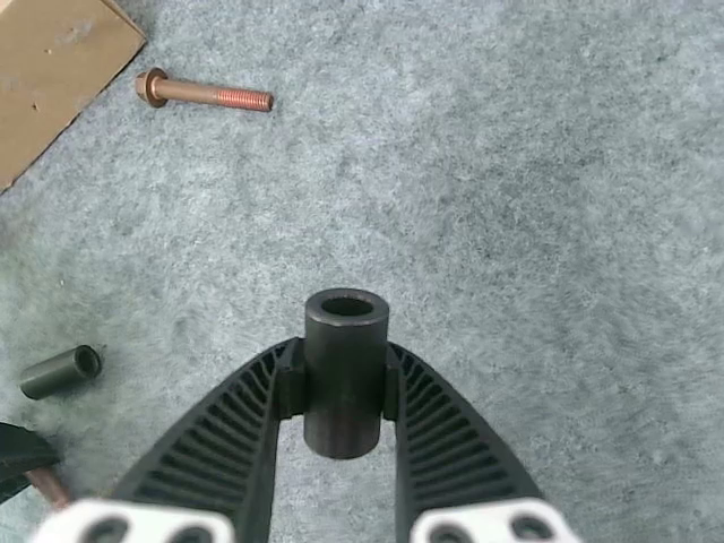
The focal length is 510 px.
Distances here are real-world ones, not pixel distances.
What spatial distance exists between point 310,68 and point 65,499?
0.821ft

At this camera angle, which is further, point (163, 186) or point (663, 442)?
point (163, 186)

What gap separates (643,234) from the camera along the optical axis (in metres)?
0.213

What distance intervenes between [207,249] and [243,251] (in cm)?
2.0

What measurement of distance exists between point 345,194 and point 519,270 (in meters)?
0.090

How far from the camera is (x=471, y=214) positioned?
232mm

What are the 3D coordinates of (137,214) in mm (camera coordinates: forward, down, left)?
(275, -31, 126)

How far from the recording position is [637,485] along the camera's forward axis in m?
0.199

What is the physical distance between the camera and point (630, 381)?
0.674ft

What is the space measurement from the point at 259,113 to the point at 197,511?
0.226 m

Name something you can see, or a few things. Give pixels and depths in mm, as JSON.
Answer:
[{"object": "short dark metal sleeve", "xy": [347, 367], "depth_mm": 117}]

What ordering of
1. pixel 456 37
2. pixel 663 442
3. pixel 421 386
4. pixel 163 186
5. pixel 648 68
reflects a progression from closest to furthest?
1. pixel 421 386
2. pixel 663 442
3. pixel 648 68
4. pixel 456 37
5. pixel 163 186

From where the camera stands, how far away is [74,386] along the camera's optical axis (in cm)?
26.4

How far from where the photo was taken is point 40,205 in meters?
0.292

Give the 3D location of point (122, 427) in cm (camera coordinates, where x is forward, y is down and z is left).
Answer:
(25.6, 7.8, 12.5)

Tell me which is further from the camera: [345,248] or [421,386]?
[345,248]

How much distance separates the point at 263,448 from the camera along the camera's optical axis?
9.5 cm

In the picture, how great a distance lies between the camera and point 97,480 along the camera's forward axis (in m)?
0.254
